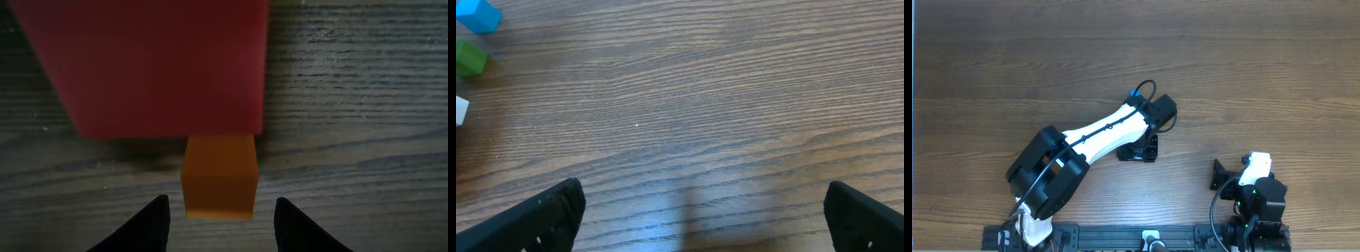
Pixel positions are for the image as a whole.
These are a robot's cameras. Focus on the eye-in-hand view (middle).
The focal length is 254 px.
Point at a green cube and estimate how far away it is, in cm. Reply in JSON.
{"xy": [469, 57], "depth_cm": 25.1}
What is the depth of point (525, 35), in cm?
27.7
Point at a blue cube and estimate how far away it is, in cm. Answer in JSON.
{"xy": [477, 13], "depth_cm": 27.4}
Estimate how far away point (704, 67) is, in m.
0.229
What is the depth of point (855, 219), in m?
0.078
